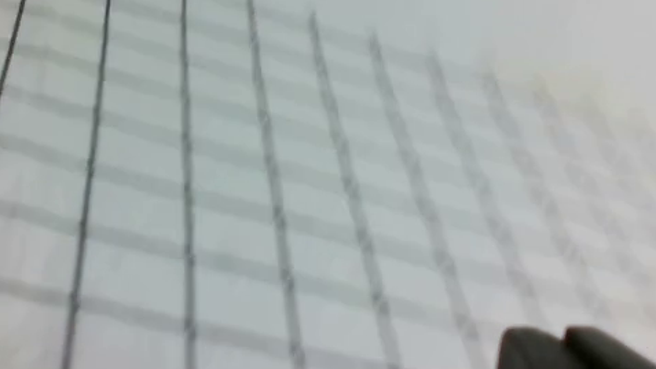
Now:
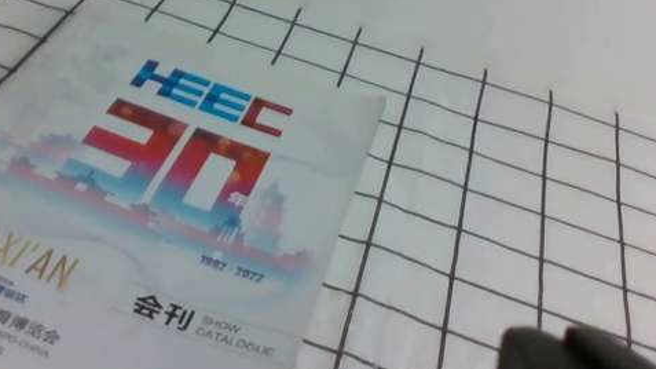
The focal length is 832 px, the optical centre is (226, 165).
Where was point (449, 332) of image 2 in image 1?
[89, 231]
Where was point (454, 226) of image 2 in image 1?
[91, 112]
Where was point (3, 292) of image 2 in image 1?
out of view
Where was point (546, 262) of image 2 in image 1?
[196, 144]
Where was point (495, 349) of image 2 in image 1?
[145, 243]
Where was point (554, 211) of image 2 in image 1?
[201, 92]
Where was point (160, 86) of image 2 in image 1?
out of view
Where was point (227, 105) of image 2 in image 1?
out of view
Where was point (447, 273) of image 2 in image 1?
[85, 164]
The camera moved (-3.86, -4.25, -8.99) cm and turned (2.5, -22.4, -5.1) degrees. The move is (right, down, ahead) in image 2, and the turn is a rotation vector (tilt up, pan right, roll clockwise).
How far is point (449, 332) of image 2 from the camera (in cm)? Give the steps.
Match in image 1: (89, 231)
Lens distortion: small
Corrected for the turn = (89, 231) rotated by (-2.5, 22.4, 5.1) degrees = (411, 271)
Parallax in y = 271 − 332 = -61 px
Pixels from centre = 271 − 165 = 106 px
Depth = (focal length × move down − pixels from centre × move ahead) / parallax = (832 × (-4.25) − 106 × (-8.99)) / (-61) = (-3536 − (-952.94)) / (-61) = -2583.06 / (-61) = 42.3 cm
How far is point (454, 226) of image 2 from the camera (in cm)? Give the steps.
Match in image 1: (91, 112)
Lens distortion: small
Corrected for the turn = (91, 112) rotated by (-2.5, 22.4, 5.1) degrees = (424, 151)
Parallax in y = 151 − 226 = -75 px
Pixels from centre = 151 − 165 = -14 px
Depth = (focal length × move down − pixels from centre × move ahead) / parallax = (832 × (-4.25) − (-14) × (-8.99)) / (-75) = (-3536 − 125.86) / (-75) = -3661.86 / (-75) = 48.8 cm
